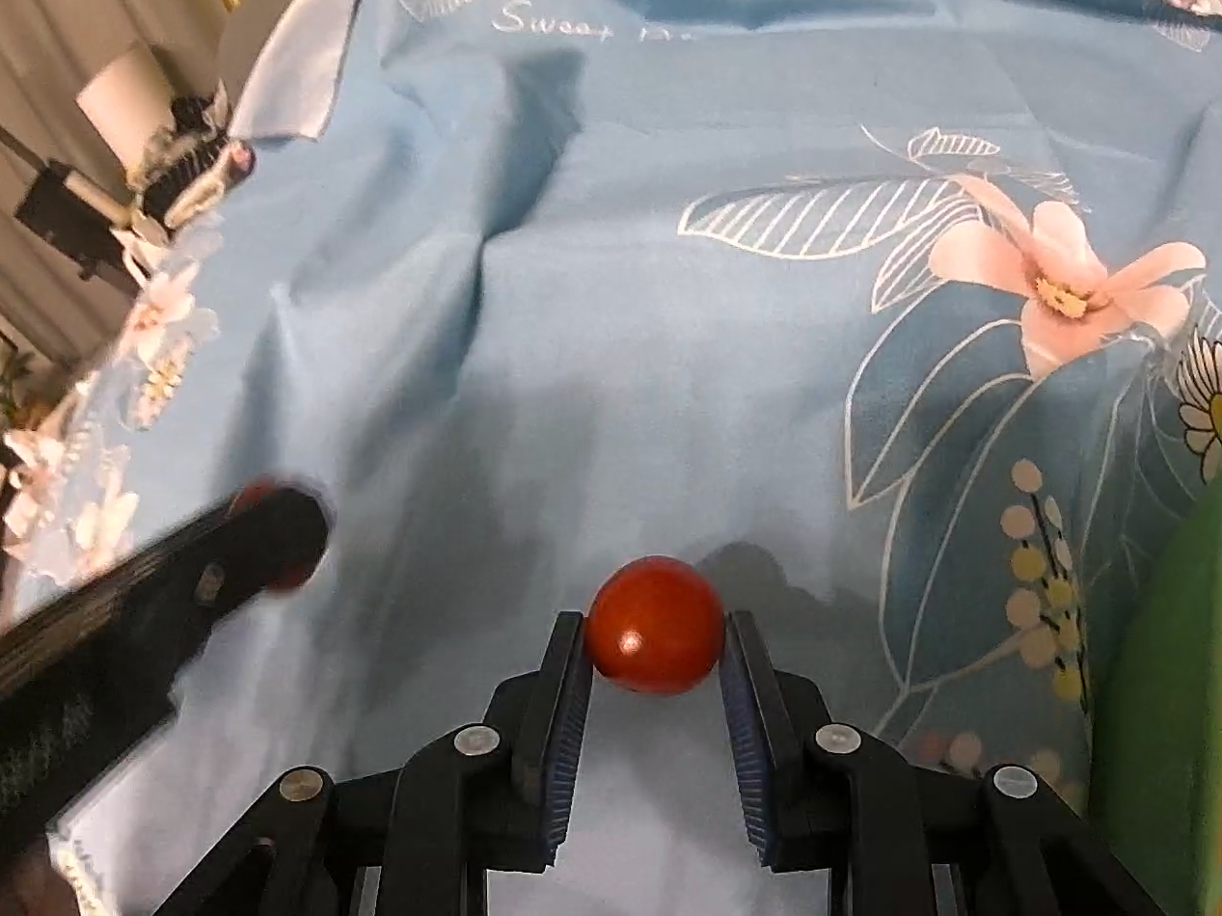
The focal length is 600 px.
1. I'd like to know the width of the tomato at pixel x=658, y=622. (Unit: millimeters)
About 26 millimeters.
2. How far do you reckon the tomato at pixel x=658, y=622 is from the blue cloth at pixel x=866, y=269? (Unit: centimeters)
About 12.7 centimeters.
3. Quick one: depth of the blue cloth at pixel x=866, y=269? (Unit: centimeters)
About 16.9 centimeters.
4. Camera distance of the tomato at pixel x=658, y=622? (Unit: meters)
About 0.108 meters.
